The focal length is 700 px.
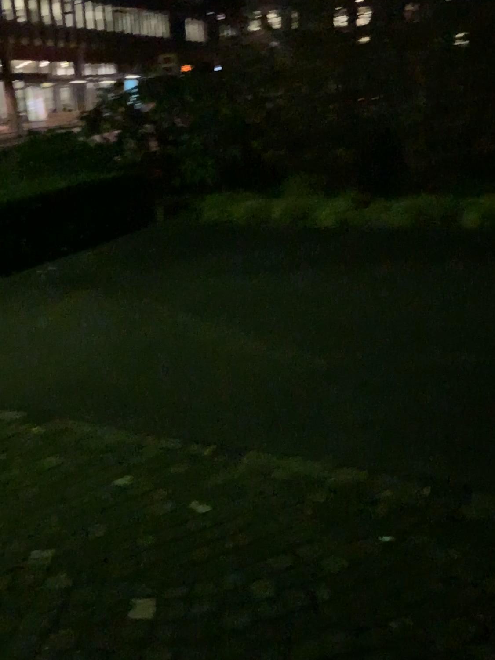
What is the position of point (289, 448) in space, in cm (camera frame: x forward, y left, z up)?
(314, -19, -53)

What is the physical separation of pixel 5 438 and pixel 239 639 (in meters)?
1.81

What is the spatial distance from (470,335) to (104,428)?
7.86ft

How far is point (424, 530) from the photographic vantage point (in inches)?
97.8

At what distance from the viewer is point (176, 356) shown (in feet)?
14.4

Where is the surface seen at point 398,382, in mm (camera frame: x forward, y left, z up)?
(3792, -812, -283)

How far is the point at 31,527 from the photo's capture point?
2.61 meters

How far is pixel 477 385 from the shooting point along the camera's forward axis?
12.2 ft

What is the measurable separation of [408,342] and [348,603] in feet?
8.10

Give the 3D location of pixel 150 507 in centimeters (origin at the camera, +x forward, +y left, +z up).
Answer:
(272, 37, -69)

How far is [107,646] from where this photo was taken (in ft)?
6.62

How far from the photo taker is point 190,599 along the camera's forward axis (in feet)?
7.18

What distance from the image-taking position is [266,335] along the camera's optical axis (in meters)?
4.68

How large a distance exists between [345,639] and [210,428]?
1505 millimetres

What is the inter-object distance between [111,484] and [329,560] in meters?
1.01

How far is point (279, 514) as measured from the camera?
104 inches

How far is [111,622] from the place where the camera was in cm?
211
